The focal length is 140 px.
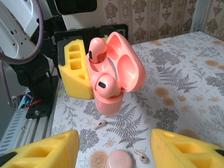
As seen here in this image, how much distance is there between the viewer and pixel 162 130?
0.09m

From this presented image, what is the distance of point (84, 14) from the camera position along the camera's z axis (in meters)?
0.16

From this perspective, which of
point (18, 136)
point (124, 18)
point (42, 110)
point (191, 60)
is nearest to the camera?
point (18, 136)

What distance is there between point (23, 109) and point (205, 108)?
1.713 ft

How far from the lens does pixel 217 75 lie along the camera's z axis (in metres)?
0.43

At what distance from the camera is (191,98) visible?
1.212 feet

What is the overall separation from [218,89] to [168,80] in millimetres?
136

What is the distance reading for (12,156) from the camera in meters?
0.06

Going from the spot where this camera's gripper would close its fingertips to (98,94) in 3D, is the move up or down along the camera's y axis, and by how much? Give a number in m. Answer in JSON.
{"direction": "up", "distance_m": 0.028}

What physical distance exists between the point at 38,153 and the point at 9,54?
36.1 centimetres

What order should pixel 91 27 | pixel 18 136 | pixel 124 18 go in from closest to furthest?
pixel 91 27
pixel 18 136
pixel 124 18

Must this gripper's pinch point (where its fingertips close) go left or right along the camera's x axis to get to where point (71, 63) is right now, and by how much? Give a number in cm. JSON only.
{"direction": "left", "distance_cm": 3.8}

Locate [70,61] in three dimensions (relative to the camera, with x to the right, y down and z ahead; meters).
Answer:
(-0.039, -0.020, 0.124)

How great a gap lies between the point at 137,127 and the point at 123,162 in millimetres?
88

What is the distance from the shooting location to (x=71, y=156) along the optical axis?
0.08 metres

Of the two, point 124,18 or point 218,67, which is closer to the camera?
point 218,67

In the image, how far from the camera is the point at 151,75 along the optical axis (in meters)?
0.47

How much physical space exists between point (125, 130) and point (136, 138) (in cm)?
3.2

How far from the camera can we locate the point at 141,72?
8.8 cm

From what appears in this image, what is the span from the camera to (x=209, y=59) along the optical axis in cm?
49.7

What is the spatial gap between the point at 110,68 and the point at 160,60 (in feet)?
1.54

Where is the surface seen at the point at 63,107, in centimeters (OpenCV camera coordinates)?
(-15.0, 7.1, 40.9)

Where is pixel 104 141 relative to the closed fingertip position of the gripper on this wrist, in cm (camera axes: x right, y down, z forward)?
(-2.0, 9.4, 21.6)

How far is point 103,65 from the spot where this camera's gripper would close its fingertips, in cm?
6.1

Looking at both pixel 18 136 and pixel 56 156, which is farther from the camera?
pixel 18 136

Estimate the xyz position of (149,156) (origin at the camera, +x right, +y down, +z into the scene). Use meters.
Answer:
(0.072, 0.145, 0.271)

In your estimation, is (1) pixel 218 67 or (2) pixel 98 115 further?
(1) pixel 218 67
